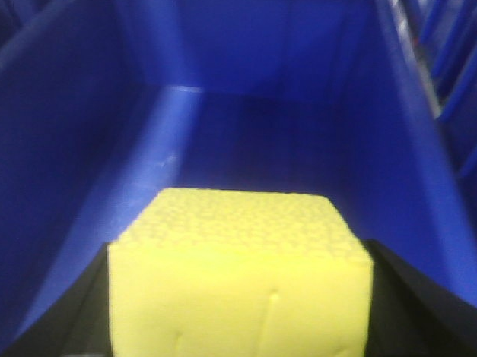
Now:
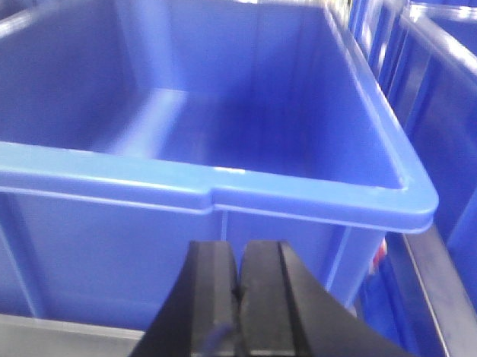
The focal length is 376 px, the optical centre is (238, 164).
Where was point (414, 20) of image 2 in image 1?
out of view
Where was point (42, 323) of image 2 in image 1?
out of view
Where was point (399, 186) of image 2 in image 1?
out of view
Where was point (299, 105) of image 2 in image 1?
[335, 106]
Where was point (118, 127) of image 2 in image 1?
[128, 153]
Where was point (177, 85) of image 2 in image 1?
[192, 82]
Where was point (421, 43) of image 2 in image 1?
out of view
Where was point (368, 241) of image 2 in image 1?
out of view
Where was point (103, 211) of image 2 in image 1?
out of view
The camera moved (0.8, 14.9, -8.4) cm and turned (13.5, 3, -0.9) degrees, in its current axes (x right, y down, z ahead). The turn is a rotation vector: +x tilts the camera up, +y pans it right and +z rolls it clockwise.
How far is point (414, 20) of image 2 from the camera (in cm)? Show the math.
In image 1: out of view, so can't triangulate
Estimated depth ≈ 52.7 cm
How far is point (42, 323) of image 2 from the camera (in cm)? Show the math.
In image 1: out of view, so can't triangulate
Estimated depth ≈ 27.4 cm
